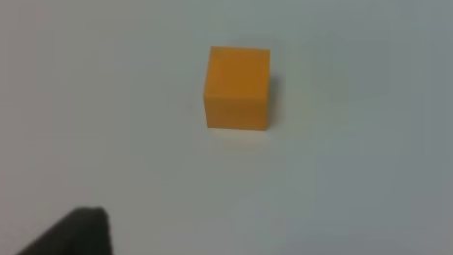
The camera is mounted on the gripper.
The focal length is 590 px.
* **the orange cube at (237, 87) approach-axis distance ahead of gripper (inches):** 9.8
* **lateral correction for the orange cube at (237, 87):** left
